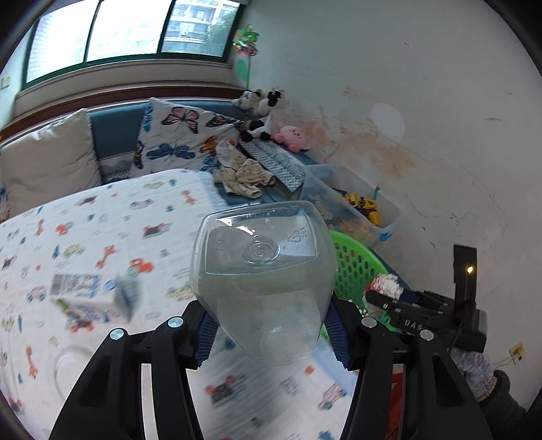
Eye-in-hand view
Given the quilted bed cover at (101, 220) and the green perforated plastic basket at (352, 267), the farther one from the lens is the green perforated plastic basket.
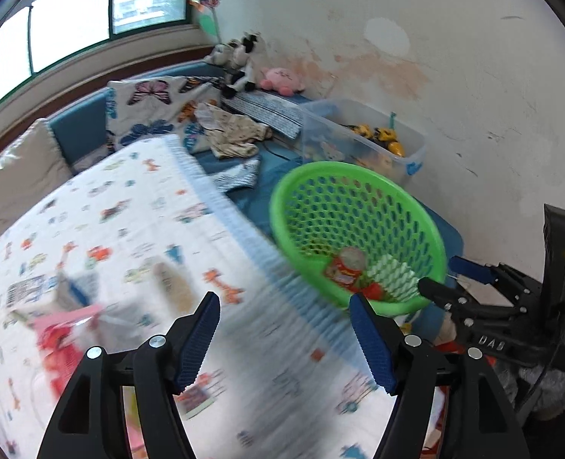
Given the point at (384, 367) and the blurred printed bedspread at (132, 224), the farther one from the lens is the blurred printed bedspread at (132, 224).
